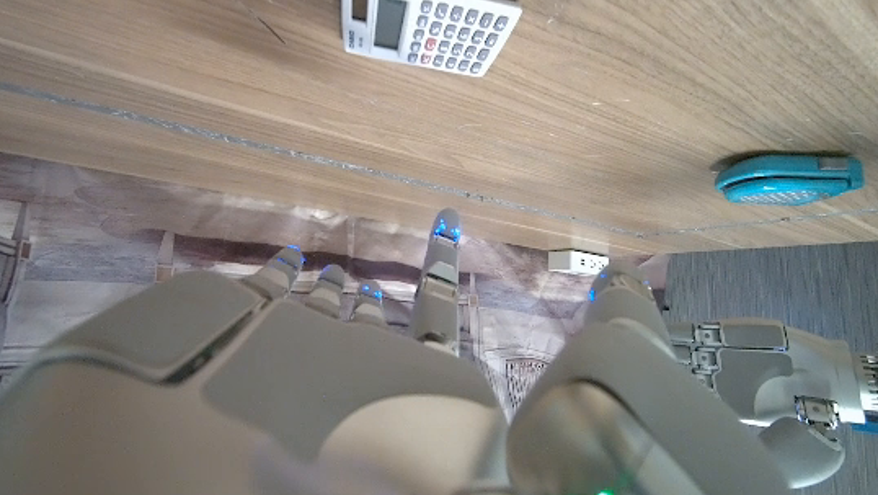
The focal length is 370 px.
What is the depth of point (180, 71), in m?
0.256
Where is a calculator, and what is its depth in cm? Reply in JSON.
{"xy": [425, 23], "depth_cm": 18.1}
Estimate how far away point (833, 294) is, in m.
1.348
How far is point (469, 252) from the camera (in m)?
0.831
